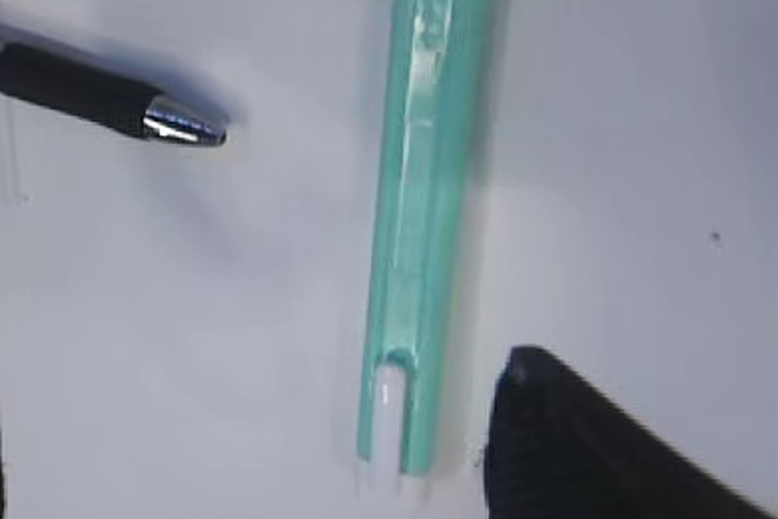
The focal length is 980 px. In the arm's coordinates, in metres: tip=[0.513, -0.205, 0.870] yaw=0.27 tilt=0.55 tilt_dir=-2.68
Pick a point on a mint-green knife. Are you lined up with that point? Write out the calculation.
Mint-green knife: at (433, 144)
Going straight down, the gripper lands at: (430, 150)
Error right in the image ≈ 0.000 m
Error up in the image ≈ 0.001 m
Image right, in the arm's axes = (cos(yaw), sin(yaw)) = (cos(0.27), sin(0.27)) = (0.964, 0.267)
Image up, in the arm's axes = (-sin(yaw), cos(yaw)) = (-0.267, 0.964)
Move = error right × image right + error up × image up = 0.000 × (0.964, 0.267) + 0.001 × (-0.267, 0.964) = (0.000, 0.001) m
Target = tip + move = (0.513, -0.205) + (0.000, 0.001) = (0.513, -0.204) m
Distance to move = √(0.000² + 0.001²) = 0.001 m
Lined up (within 0.02 m)? 0.001 < 0.02, so yes
